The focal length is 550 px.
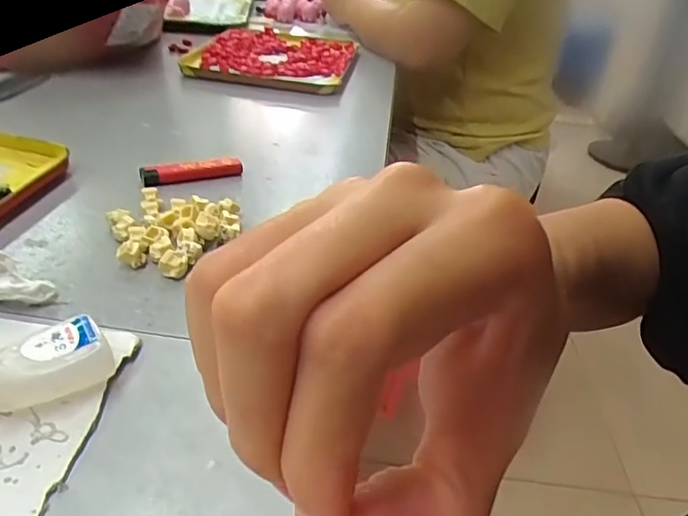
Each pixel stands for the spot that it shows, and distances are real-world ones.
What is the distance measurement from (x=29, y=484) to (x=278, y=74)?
559 mm

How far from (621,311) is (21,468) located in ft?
0.996

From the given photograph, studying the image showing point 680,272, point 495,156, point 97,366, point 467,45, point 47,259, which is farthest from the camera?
point 495,156

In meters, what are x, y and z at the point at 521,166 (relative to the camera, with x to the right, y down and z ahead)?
(0.311, -0.160, 0.964)

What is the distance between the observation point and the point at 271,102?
0.622 meters

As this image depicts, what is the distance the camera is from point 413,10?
713mm

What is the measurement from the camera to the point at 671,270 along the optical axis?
0.964 feet

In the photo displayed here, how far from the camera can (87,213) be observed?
0.387 meters

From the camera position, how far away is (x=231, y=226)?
36.7 centimetres

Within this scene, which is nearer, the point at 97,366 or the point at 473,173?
the point at 97,366

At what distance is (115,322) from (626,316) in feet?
0.929

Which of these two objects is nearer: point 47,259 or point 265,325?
point 265,325

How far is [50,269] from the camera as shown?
32.7 cm

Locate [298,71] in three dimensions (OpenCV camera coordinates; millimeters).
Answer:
(-57, -236, 696)

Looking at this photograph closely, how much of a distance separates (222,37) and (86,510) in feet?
2.207

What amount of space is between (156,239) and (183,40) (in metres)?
0.529

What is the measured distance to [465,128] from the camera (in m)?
0.899

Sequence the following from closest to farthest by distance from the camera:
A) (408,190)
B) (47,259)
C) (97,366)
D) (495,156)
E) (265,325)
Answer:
(265,325)
(408,190)
(97,366)
(47,259)
(495,156)

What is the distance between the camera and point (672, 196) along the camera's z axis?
0.979ft

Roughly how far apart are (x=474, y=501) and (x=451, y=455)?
10 millimetres

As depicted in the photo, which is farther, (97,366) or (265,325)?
(97,366)

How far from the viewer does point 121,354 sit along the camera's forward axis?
270mm

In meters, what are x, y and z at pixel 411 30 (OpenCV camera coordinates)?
(0.093, -0.315, 0.763)
